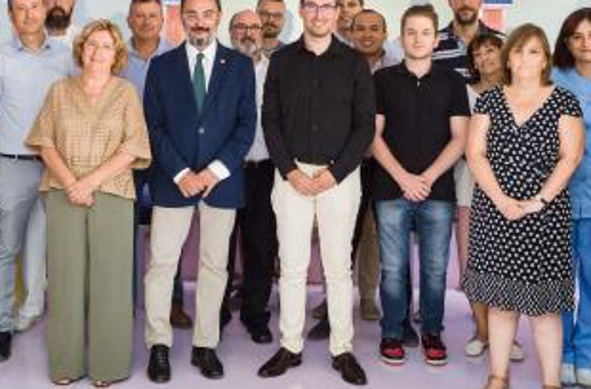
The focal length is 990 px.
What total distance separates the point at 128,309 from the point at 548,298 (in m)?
1.92

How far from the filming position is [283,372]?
4.90 m

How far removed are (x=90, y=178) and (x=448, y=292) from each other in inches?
118

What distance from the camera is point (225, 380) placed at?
190 inches

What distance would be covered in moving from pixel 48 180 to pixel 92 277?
505 mm

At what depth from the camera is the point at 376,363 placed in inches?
202

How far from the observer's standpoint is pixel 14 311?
18.5ft

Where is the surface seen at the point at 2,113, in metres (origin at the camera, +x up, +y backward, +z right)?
(0.42, -5.03, -1.52)

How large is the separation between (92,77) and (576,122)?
219 centimetres

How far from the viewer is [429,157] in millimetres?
4940

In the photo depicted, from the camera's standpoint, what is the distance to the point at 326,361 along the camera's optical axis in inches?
202

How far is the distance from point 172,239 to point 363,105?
3.76 ft

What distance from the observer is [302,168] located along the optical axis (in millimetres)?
4737

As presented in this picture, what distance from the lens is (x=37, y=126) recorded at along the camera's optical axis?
4.65 metres

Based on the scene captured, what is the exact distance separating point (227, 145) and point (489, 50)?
5.04 ft

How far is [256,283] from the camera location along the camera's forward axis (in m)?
5.47

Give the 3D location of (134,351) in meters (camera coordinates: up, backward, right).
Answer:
(-0.83, -5.27, -0.86)

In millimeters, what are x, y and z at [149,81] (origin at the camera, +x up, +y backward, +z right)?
(565, -4854, -726)
